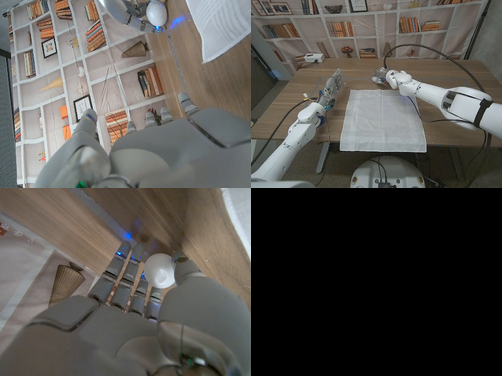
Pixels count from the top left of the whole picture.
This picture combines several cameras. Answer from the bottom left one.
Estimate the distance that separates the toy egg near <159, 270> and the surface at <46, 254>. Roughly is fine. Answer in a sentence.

They're about 34 cm apart.

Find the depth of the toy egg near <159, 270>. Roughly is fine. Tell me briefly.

Looks like 13 cm.

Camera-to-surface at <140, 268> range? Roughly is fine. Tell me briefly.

Maybe 23 cm.

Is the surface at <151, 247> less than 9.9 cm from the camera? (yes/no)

no

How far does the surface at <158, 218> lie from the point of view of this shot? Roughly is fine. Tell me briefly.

12 cm, roughly.

